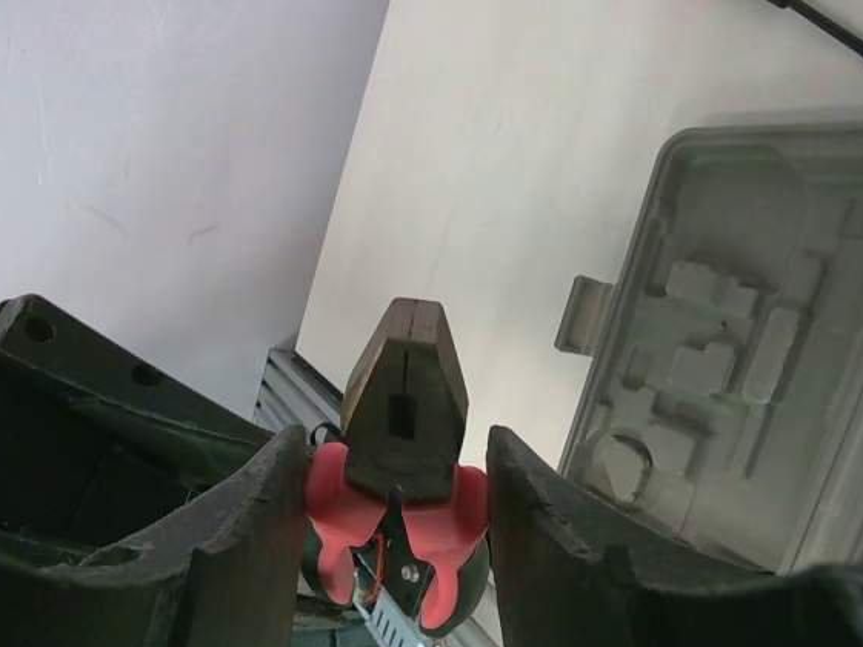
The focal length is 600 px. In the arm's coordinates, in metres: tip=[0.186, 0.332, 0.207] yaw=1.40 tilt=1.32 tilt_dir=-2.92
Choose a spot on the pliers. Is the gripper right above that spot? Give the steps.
Pliers: pixel (442, 532)
Going straight down, the gripper lands at: (770, 462)
Gap right in the picture: about 0.007 m (measured in the arm's xy plane; from this camera angle, the point appears left of the landing spot)
Gap up in the picture: about -0.023 m
Picture right, in the arm's axes = (cos(yaw), sin(yaw)) = (cos(1.40), sin(1.40)) = (0.170, 0.985)
Picture up, in the arm's axes = (-sin(yaw), cos(yaw)) = (-0.985, 0.170)
Move = gap right * picture right + gap up * picture up = 0.007 * (0.170, 0.985) + (-0.023) * (-0.985, 0.170) = (0.024, 0.003) m
Goal = tip + move = (0.186, 0.332) + (0.024, 0.003) = (0.210, 0.335) m
Length of the move = sqrt(0.024^2 + 0.003^2) = 0.024 m
Lined up (within 0.02 m)? 0.024 >= 0.02, so no
